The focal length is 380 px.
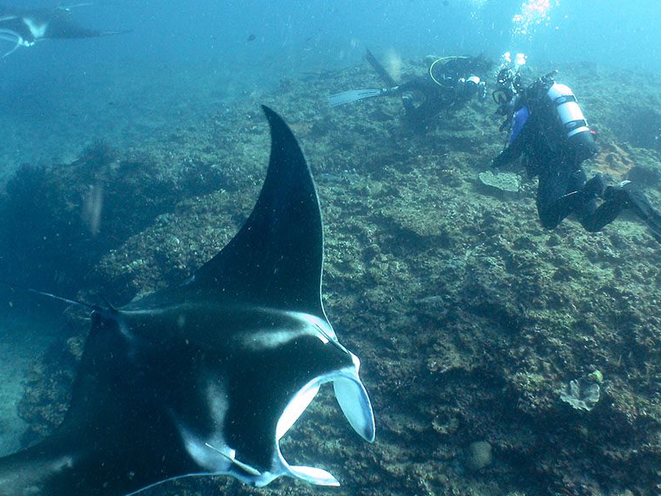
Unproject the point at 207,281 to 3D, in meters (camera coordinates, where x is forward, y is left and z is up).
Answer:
(2.91, 0.97, -0.26)

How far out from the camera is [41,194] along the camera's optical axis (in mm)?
8697

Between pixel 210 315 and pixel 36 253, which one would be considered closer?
pixel 210 315

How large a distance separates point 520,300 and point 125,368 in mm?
3511

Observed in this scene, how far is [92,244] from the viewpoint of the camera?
7973mm

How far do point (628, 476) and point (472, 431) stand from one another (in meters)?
1.02

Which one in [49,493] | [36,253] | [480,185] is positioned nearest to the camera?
[49,493]

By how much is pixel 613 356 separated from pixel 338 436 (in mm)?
2465

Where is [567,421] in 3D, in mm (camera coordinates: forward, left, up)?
(3128, -1792, -1328)

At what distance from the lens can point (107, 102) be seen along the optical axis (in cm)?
2211

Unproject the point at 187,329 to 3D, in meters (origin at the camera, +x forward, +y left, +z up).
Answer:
(2.29, 0.90, -0.50)

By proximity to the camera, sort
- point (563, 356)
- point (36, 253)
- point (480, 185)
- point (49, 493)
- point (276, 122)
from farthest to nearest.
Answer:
point (36, 253), point (480, 185), point (563, 356), point (276, 122), point (49, 493)

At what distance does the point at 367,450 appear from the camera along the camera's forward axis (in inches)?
130

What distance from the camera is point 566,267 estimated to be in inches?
170

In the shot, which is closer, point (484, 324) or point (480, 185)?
point (484, 324)

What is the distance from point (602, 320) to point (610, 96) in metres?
13.8

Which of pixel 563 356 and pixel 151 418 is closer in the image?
pixel 151 418

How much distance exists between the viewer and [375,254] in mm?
4958

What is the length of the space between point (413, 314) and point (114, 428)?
290 cm

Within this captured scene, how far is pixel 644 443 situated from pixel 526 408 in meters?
0.80

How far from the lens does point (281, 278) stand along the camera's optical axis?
268cm

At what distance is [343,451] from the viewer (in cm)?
340

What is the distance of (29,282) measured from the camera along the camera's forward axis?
875 cm
